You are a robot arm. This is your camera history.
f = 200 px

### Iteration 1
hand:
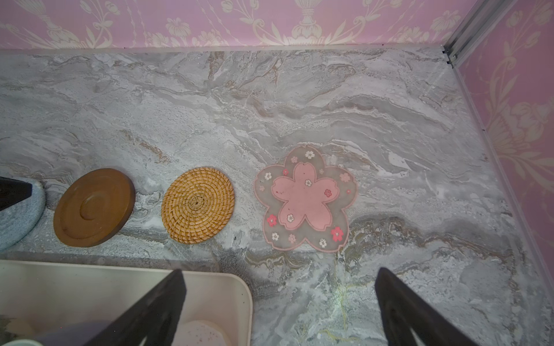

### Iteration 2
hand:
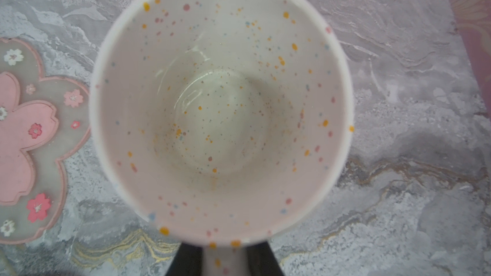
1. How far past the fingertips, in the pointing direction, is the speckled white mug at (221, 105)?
3.1 inches.
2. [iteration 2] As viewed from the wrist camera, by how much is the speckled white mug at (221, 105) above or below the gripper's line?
Up 0.8 inches.
